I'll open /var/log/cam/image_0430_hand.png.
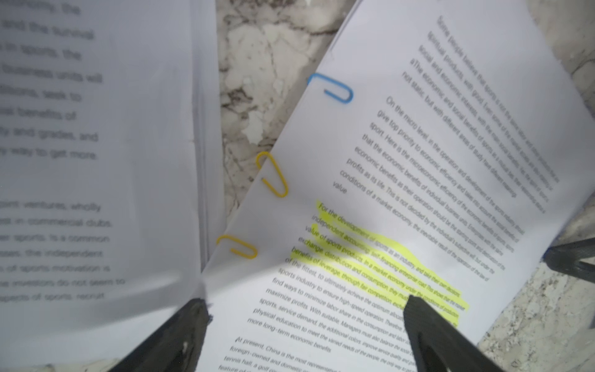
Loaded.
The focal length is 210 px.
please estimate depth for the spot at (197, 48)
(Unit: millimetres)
approximately 79 mm
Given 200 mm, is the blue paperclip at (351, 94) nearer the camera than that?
yep
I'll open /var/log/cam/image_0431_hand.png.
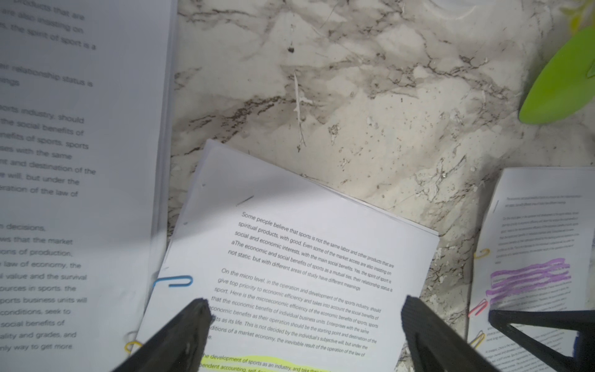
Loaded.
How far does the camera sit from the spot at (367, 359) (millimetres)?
approximately 183 mm
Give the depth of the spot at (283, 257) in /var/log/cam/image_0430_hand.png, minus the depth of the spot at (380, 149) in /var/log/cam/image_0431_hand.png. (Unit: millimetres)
-59 mm
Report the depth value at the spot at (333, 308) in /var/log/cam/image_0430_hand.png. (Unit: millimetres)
approximately 125 mm
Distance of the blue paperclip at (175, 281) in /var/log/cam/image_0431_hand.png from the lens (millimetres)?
approximately 134 mm
